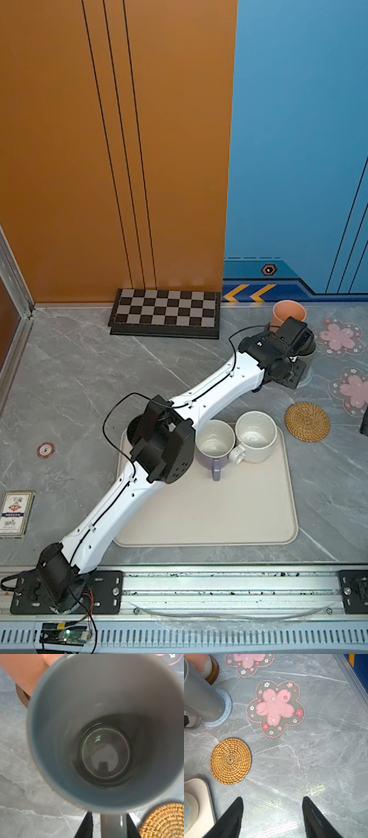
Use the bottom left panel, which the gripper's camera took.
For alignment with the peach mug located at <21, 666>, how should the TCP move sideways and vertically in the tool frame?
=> 2.8 inches left and 4.0 inches up
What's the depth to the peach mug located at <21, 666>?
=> Around 4.0 inches
